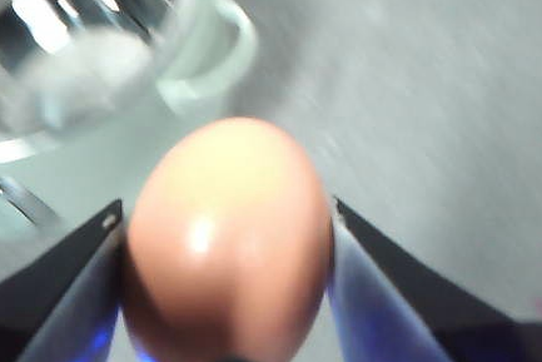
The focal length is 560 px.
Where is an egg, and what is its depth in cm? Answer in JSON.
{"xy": [228, 262], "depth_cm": 9.9}
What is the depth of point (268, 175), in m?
0.109
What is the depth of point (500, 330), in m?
0.064
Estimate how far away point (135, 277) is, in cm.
10.9
